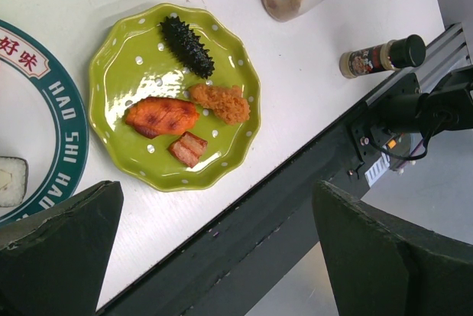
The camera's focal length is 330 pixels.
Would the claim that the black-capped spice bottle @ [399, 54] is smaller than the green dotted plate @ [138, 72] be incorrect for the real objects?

no

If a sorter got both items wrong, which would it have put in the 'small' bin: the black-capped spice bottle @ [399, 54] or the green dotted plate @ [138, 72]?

the green dotted plate

